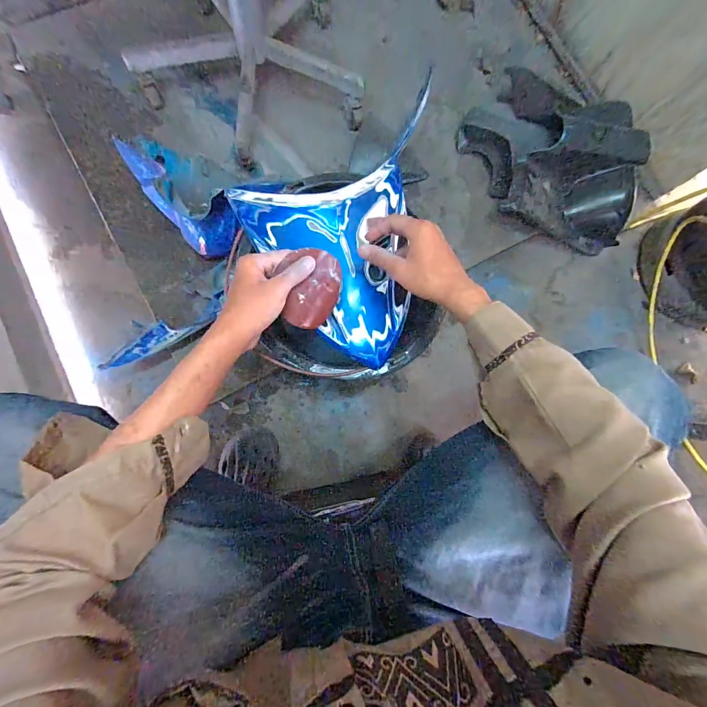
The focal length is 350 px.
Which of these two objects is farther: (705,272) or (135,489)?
(705,272)

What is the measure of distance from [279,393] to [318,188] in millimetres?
427

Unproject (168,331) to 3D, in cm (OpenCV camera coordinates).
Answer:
(-34.8, -4.2, 65.2)

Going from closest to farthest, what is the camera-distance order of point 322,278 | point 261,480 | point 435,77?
point 322,278, point 261,480, point 435,77

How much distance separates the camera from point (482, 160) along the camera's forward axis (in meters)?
0.83

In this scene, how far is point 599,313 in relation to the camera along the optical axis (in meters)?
0.81

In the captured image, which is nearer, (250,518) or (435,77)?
(250,518)

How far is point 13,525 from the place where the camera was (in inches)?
10.05

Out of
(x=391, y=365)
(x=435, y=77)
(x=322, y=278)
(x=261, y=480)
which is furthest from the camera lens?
(x=435, y=77)

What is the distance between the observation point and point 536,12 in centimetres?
94.2

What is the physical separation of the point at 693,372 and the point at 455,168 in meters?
0.77

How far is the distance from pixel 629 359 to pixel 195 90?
1.05 m

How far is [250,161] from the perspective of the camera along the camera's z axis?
0.79m

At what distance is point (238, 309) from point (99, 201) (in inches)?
27.37

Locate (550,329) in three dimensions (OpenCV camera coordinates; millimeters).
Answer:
(470, -58, 828)

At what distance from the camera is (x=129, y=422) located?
1.046 feet

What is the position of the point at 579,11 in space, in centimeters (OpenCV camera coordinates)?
(57.0, -86.2, 87.4)

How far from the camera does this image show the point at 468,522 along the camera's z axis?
401mm

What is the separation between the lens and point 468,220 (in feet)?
2.80

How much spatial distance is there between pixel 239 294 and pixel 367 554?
0.34 m

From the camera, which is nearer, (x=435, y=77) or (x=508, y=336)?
(x=508, y=336)

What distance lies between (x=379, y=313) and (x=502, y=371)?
7.81 inches

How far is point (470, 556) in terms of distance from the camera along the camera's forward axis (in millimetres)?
388
